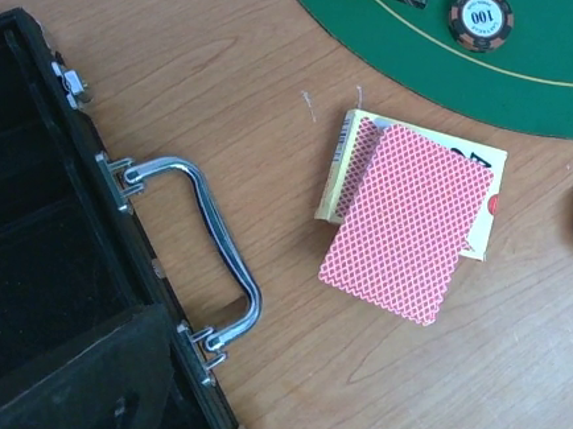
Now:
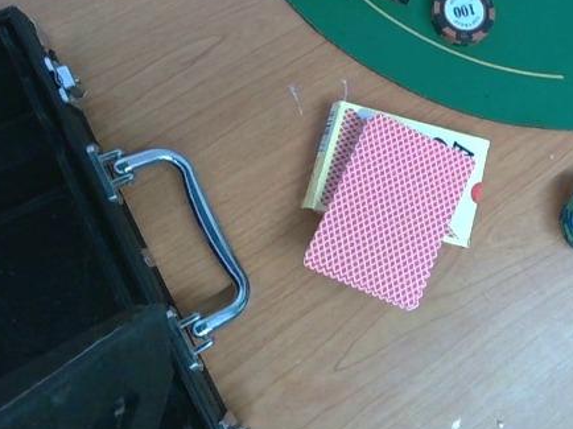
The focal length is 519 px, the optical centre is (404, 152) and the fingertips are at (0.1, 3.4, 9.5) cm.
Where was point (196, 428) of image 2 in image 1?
out of view
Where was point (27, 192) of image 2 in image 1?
[33, 200]
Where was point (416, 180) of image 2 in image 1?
[433, 192]
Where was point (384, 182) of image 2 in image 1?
[401, 195]
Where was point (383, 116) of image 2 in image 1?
[400, 127]
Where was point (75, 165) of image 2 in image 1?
[84, 174]
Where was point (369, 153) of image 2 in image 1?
[386, 165]
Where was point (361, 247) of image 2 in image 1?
[377, 261]
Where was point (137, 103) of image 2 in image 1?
[147, 108]
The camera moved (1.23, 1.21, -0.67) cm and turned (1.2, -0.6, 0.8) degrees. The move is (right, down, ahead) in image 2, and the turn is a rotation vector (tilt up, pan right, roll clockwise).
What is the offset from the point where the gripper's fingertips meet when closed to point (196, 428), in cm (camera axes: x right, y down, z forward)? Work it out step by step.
In image 1: out of view, so can't triangulate
Estimated depth ≈ 24.4 cm
Right of the camera ≈ -9.9 cm
Down from the camera ≈ 13.1 cm
From the fingertips = (right, down, depth) - fingertips = (-9.9, 13.1, 24.4) - (0.1, 3.4, 9.5) = (-10.0, 9.7, 14.9) cm
Would closing now pinch that exact spot? no
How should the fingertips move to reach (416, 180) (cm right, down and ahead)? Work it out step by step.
In image 1: (433, 192)
Lens distortion: small
Corrected for the turn = (433, 192) rotated by (-1.2, 0.6, -0.8) degrees = (439, 203)
Shift in x = 439 - 416 = 23 px
Pixels from centre = 439 - 404 = 35 px
Depth = (focal length × move right - pixels from centre × move ahead) / shift = (519 × 1.23 - 35 × (-0.67)) / 23 = (638.37 - (-23.45)) / 23 = 661.82 / 23 = 28.8 cm
Right of the camera = (x - centre x) × depth / focal length = (416 - 404) × 28.8 / 519 = 0.7 cm
Down from the camera = (y - centre y) × depth / focal length = (180 - 152) × 28.8 / 519 = 1.6 cm
From the fingertips = (right, down, depth) - fingertips = (0.7, 1.6, 28.8) - (0.1, 3.4, 9.5) = (0.6, -1.8, 19.3) cm
Would closing now pinch that exact spot? no
